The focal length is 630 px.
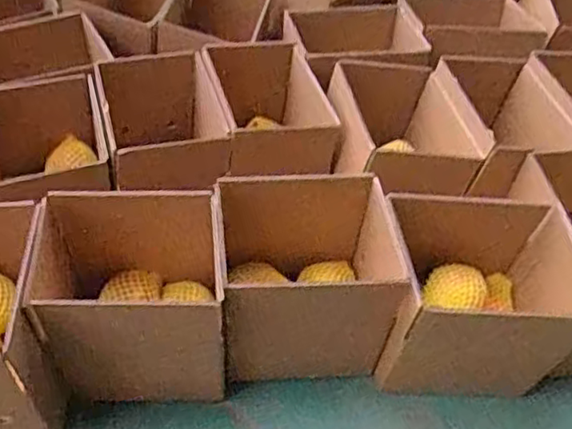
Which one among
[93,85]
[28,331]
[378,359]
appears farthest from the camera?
[93,85]

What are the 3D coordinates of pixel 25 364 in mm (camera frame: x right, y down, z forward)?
(-281, 162, 667)

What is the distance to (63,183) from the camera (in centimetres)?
72.9

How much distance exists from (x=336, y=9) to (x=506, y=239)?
53.9cm

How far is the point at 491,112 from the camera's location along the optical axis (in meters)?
1.029

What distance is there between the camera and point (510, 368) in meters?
0.798

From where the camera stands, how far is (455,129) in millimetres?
959

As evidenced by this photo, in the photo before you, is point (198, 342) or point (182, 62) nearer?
point (198, 342)

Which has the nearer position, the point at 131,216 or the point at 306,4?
the point at 131,216

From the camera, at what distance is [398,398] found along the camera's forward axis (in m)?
0.845

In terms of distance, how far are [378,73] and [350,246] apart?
0.296 meters

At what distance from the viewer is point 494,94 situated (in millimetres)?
1027

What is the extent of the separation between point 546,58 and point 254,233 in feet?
1.903

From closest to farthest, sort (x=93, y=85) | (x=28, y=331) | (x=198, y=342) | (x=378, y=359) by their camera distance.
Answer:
1. (x=28, y=331)
2. (x=198, y=342)
3. (x=378, y=359)
4. (x=93, y=85)

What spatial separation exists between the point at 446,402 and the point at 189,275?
0.386 meters

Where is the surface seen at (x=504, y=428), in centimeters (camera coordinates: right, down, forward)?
(28.8, 28.3, 84.7)

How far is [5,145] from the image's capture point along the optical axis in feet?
3.327

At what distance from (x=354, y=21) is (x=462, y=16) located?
193mm

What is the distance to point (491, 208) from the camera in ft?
2.576

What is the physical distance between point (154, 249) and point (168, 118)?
12.13 inches

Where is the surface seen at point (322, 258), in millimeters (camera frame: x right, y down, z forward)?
(51, 62, 886)

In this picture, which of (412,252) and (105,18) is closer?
(412,252)

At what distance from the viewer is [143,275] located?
85.2 centimetres
